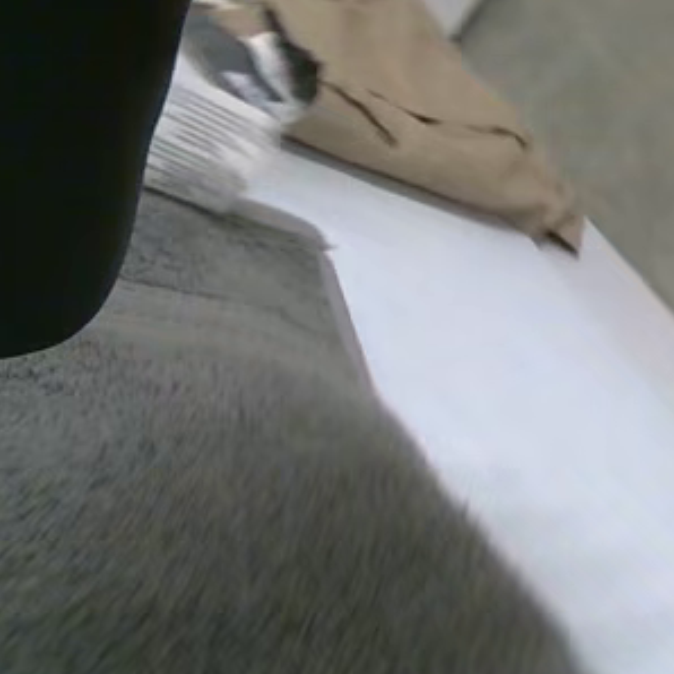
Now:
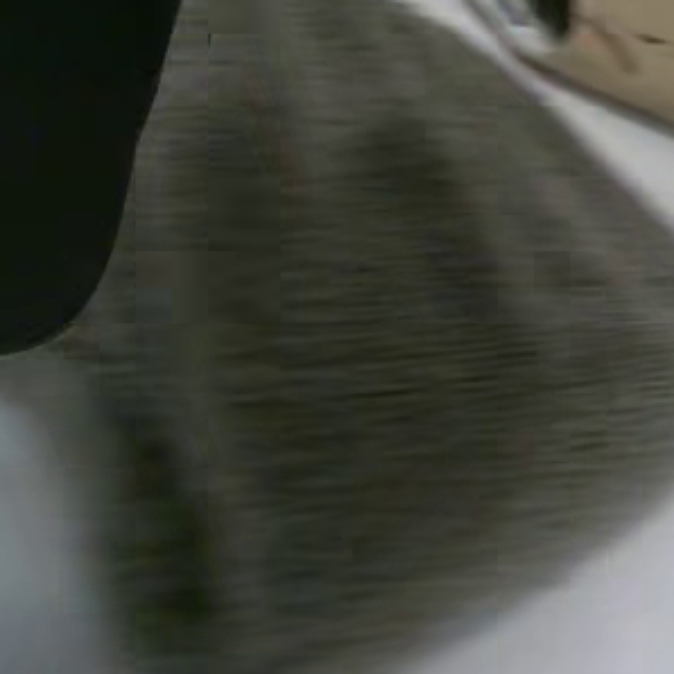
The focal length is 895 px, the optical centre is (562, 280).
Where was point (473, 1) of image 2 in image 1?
[223, 78]
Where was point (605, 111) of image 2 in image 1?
[371, 186]
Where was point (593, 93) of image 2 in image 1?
[359, 168]
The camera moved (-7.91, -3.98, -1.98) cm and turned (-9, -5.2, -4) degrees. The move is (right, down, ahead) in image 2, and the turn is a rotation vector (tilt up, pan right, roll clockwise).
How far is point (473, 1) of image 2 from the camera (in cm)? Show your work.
Match in image 1: (223, 78)
Lens distortion: small
Without the rotation = (223, 78) rotated by (9, 5.2, 4) degrees = (318, -89)
Shift in x = 318 - 473 = -155 px
Pixels from centre = 318 - 562 = -244 px
Depth = (focal length × move right - pixels from centre × move ahead) / shift = (895 × (-7.91) - (-244) × (-1.98)) / (-155) = (-7079.45 - 483.12) / (-155) = -7562.57 / (-155) = 48.8 cm
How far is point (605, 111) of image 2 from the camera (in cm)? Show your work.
Match in image 1: (371, 186)
Lens distortion: small
Without the rotation = (371, 186) rotated by (9, 5.2, 4) degrees = (462, 32)
Shift in x = 462 - 605 = -143 px
Pixels from centre = 462 - 562 = -100 px
Depth = (focal length × move right - pixels from centre × move ahead) / shift = (895 × (-7.91) - (-100) × (-1.98)) / (-143) = (-7079.45 - 198) / (-143) = -7277.45 / (-143) = 50.9 cm
